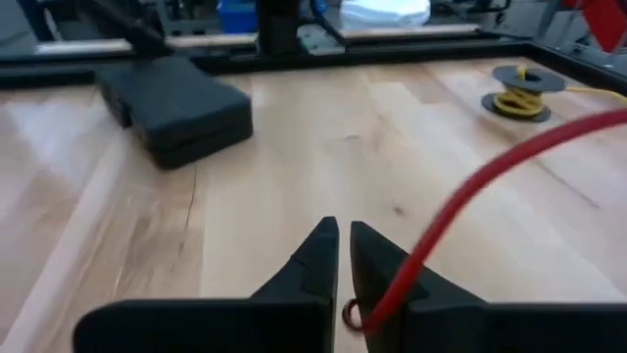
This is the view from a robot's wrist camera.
side shift to align with the small black spool near (541, 82): Right 21 cm.
the small black spool near (541, 82) forward separation from fingertips along the approach axis: 23 cm.
Fingers up or down in cam image for the small black spool near (541, 82): Up.
